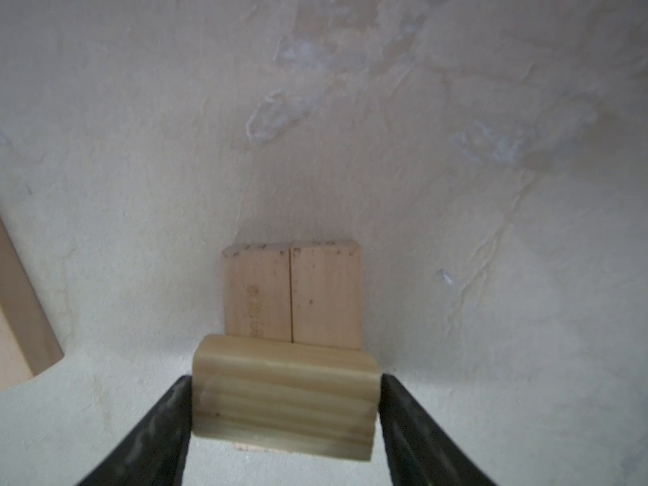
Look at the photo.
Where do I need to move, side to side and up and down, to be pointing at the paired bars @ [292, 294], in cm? 0.3 cm to the right, 2.7 cm up
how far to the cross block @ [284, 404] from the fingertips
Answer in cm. About 0.7 cm
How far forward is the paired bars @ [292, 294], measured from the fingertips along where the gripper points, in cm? About 1.7 cm
